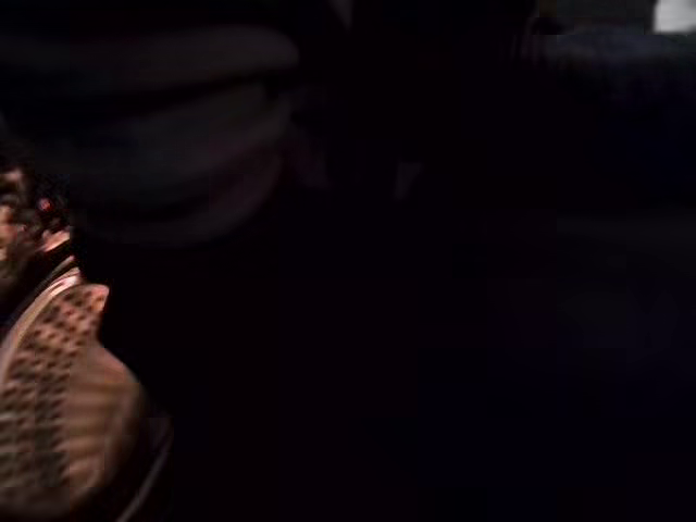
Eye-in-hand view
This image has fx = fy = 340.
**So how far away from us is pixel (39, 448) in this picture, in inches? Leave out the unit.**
13.6

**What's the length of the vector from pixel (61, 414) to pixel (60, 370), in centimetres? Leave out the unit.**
4.7

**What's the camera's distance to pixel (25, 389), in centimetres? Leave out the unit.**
34.0

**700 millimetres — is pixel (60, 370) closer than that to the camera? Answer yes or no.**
Yes

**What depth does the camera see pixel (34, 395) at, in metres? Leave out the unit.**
0.346

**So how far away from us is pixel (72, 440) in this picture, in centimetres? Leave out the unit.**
37.2

